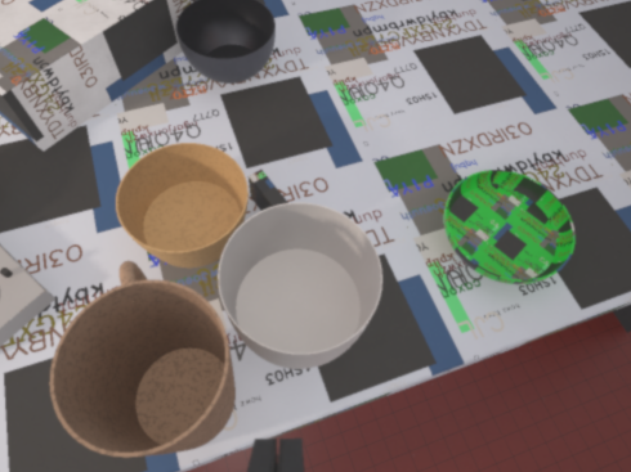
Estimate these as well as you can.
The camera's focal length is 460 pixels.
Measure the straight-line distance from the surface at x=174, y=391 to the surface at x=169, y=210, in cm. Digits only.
17.2

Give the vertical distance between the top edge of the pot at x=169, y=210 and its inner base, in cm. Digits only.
4.8

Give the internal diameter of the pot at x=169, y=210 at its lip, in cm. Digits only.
11.1

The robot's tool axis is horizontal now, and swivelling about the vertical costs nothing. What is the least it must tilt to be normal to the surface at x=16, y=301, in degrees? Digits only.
90

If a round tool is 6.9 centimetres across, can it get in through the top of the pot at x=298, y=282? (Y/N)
Y

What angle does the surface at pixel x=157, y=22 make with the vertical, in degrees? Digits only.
0

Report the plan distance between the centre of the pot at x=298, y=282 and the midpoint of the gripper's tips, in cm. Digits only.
13.3

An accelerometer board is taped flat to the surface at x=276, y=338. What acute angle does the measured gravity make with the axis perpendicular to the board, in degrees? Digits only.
0

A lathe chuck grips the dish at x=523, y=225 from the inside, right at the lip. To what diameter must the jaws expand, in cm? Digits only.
11.9

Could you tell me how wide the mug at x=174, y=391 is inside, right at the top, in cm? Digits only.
9.5

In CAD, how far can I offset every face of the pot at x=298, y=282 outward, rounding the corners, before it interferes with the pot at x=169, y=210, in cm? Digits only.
1.4

